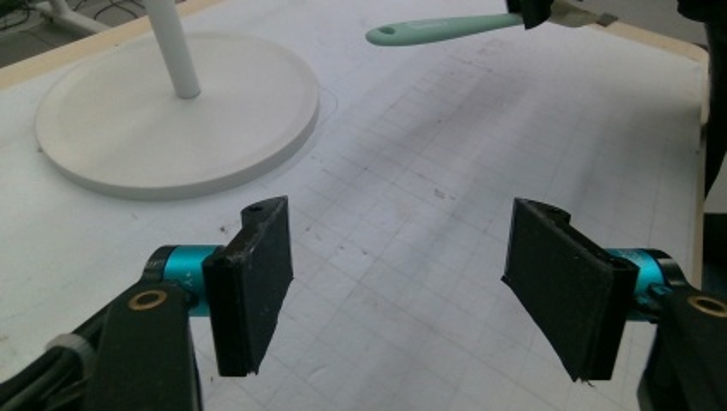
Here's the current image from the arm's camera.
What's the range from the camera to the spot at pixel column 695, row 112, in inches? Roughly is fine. 14 in from the camera.
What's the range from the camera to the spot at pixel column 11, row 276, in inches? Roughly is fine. Roughly 8 in from the viewpoint.
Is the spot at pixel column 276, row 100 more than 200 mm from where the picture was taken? yes
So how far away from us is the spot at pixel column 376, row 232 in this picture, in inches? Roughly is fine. Approximately 9 in.
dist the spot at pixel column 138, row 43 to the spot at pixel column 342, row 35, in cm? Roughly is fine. Straight line: 20 cm.
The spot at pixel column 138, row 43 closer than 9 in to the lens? no
